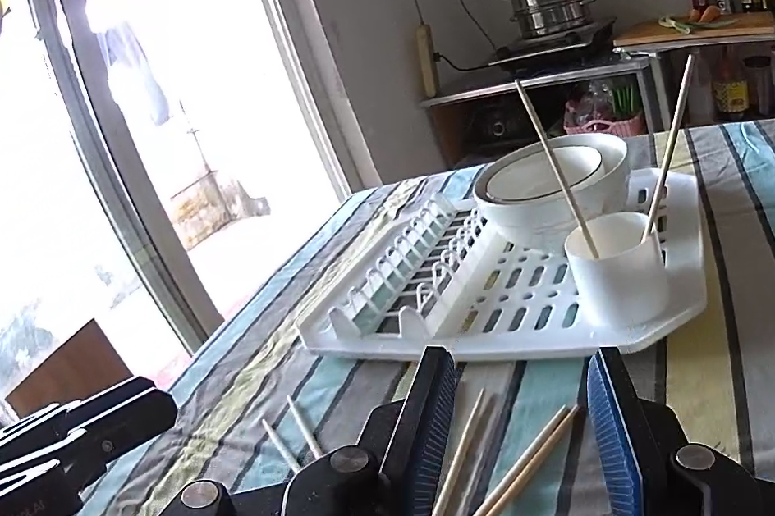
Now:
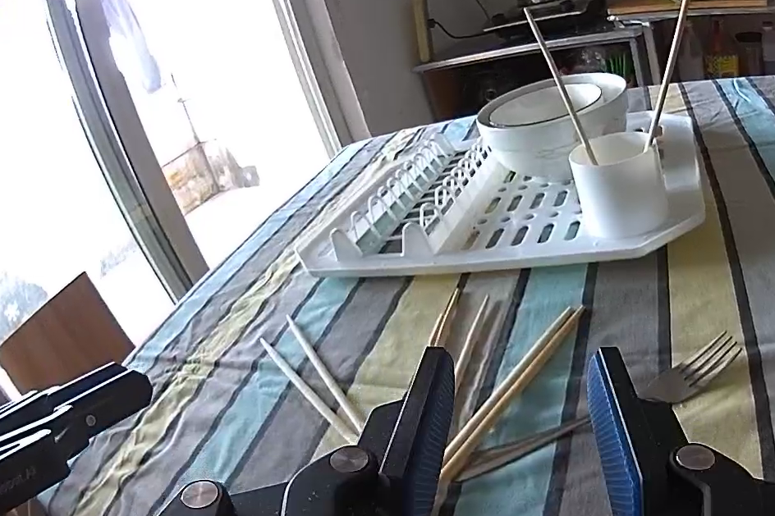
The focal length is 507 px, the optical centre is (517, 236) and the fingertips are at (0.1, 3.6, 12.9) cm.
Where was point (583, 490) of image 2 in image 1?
out of view
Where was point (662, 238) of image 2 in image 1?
[661, 331]
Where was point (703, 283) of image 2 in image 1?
[700, 379]
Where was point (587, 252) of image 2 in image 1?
[583, 346]
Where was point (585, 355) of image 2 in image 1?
[578, 462]
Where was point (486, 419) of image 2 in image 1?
out of view
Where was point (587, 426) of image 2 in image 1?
out of view
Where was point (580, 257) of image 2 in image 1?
[576, 351]
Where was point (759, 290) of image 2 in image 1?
[758, 387]
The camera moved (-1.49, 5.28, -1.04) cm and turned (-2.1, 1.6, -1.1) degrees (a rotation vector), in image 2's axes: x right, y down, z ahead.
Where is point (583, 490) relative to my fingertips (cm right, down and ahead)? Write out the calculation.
Match in image 1: out of view, so can't triangulate
Depth by eye ≈ 21.6 cm
Right of the camera ≈ 3.1 cm
Down from the camera ≈ 12.0 cm
Offset = (right, down, depth) − fingertips = (3.1, 12.0, 21.6) − (0.1, 3.6, 12.9) = (3.0, 8.4, 8.7) cm
Between the fingers? no
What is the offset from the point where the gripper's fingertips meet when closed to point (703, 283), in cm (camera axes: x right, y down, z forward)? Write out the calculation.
Match in image 1: (700, 379)
Lens distortion: too large to triangulate
Depth by eye ≈ 32.2 cm
Right of the camera ≈ 12.4 cm
Down from the camera ≈ 3.1 cm
Offset = (right, down, depth) − fingertips = (12.4, 3.1, 32.2) − (0.1, 3.6, 12.9) = (12.3, -0.5, 19.3) cm
Between the fingers? no
